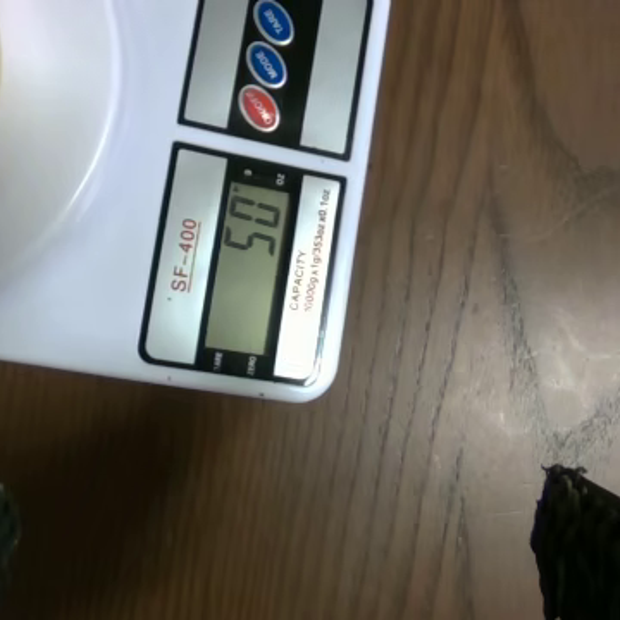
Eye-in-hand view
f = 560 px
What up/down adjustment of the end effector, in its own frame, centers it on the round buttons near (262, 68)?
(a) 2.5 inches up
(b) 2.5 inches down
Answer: a
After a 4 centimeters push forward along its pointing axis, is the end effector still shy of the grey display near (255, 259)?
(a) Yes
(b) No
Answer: a
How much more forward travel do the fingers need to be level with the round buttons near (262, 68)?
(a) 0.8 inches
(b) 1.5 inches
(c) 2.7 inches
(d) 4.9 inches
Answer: d
